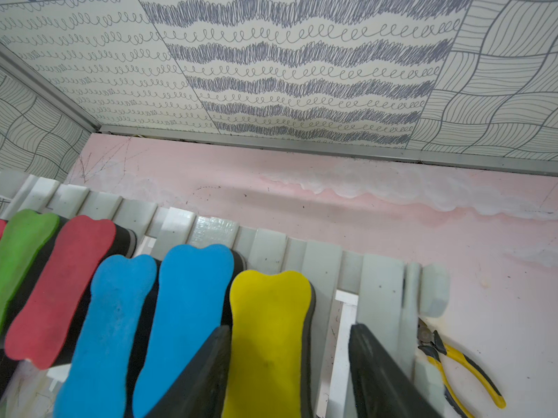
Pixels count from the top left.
the yellow eraser at (268, 317) depth estimate - 101 mm
pixel (29, 377) depth from viewpoint - 432 mm
distance between pixel (520, 54) and pixel (232, 162) - 465 mm
sensor-to-pixel (520, 54) distance - 264 mm
measured depth of pixel (273, 51) - 342 mm
